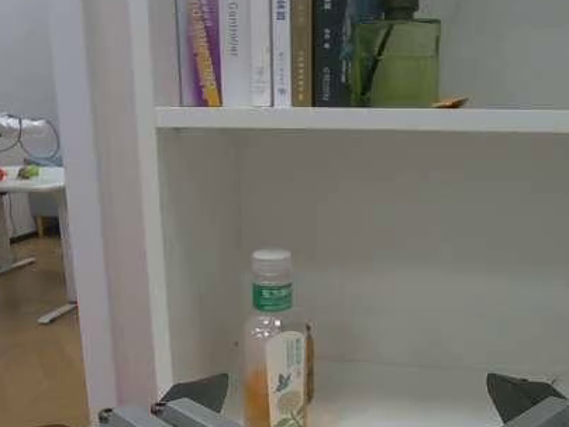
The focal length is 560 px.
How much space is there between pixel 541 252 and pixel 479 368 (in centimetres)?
17.9

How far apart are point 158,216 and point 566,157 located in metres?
0.487

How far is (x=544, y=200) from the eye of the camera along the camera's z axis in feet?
2.215

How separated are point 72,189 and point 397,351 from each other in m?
0.520

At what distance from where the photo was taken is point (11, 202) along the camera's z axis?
487.6 cm

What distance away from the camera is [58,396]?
7.321 feet

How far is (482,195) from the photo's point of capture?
0.692m

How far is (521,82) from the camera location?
2.175 feet

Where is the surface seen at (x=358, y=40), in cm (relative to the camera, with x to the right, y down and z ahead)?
(7.7, -17.8, 58.2)

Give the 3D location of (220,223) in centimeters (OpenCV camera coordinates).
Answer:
(-7.9, 1.3, 69.9)

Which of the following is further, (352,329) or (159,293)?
(352,329)

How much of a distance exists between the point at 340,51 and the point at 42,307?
3.197m

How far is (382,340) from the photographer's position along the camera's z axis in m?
0.756

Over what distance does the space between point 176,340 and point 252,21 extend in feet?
1.063

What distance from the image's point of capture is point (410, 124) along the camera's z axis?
0.469 meters

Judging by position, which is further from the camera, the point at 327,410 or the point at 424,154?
the point at 424,154

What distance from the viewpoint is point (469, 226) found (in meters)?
0.702

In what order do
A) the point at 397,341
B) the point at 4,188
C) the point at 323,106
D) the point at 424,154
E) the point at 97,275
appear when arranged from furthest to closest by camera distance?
the point at 4,188 > the point at 97,275 > the point at 397,341 > the point at 424,154 > the point at 323,106

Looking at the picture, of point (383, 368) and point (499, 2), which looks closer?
point (499, 2)

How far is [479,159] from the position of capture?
68.6cm

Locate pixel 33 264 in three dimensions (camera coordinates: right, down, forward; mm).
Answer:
(-1868, 387, 4258)

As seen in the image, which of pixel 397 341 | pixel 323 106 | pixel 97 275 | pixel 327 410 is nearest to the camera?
pixel 323 106

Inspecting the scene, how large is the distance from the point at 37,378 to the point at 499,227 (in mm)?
2280
